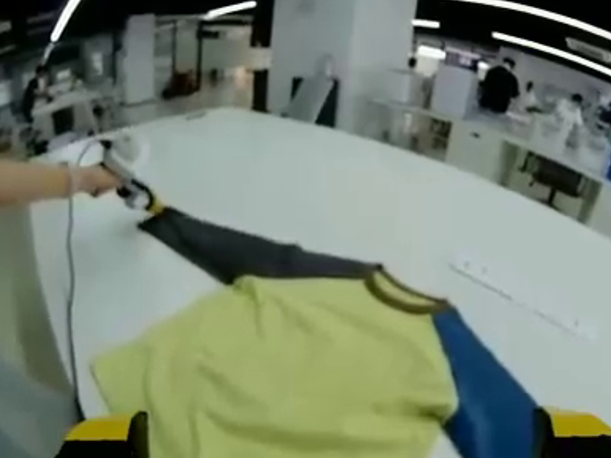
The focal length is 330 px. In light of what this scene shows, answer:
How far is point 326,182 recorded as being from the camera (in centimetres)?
85.0

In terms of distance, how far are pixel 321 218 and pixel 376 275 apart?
0.206m

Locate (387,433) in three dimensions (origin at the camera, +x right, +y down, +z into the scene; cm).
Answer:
(7.7, 19.7, 27.4)

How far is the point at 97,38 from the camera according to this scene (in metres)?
4.371

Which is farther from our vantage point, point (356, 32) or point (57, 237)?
point (356, 32)

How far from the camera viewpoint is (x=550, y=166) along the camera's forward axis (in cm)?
252.1

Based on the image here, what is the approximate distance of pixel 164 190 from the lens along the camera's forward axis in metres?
0.776

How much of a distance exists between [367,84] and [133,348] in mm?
3024

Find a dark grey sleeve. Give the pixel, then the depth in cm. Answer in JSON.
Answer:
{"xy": [243, 253], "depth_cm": 54.7}

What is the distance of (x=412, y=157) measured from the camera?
1.134 m

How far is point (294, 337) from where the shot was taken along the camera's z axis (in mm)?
391

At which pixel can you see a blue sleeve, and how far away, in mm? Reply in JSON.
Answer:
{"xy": [488, 409], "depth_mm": 290}

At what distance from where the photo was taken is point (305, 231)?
0.626 metres

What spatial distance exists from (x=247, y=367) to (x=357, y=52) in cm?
290.6

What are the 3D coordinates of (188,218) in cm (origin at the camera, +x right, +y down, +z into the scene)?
(-23.5, -2.4, 64.6)

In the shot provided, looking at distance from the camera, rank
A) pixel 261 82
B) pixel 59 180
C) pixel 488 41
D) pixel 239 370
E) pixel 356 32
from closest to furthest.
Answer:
pixel 239 370 < pixel 59 180 < pixel 356 32 < pixel 261 82 < pixel 488 41

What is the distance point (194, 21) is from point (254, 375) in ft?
22.932

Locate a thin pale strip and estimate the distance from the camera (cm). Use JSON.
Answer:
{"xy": [520, 299], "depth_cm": 46.9}

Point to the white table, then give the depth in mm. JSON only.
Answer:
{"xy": [362, 204], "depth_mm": 746}

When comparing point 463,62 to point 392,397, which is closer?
point 392,397

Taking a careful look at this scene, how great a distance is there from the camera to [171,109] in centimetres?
576.8
